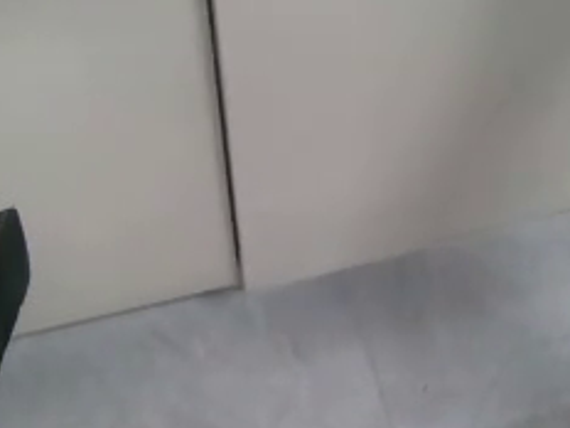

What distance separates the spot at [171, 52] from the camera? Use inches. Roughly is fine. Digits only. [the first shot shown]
20
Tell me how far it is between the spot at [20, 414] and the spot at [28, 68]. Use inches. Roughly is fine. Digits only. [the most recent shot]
19
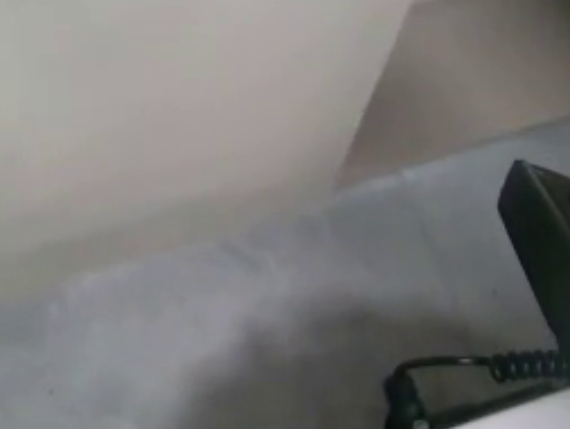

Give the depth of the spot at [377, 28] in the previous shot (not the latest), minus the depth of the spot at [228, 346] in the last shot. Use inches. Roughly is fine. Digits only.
-10
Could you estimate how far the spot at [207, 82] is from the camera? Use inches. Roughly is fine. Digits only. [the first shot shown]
21
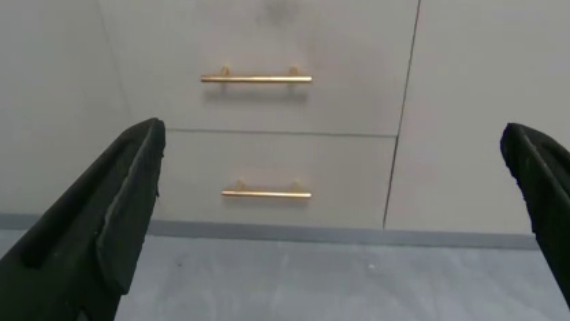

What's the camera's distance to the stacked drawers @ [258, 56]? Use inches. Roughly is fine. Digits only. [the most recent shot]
24
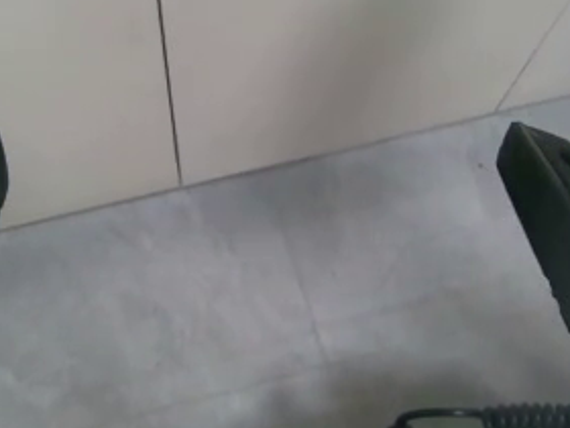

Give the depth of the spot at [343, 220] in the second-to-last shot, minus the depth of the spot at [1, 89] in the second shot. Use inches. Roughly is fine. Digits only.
21
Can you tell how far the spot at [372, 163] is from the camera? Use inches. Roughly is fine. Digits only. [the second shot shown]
29
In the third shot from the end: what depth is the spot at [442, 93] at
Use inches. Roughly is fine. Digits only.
30
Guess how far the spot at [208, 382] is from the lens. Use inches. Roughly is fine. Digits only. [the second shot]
30
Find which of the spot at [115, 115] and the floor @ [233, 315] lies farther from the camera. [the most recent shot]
floor @ [233, 315]
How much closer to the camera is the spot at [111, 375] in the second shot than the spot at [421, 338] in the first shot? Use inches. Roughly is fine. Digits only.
5
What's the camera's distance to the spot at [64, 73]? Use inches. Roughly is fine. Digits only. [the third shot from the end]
13
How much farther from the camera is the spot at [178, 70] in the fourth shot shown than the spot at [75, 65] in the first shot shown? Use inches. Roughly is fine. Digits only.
4
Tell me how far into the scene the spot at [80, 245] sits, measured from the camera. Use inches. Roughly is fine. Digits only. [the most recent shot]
33
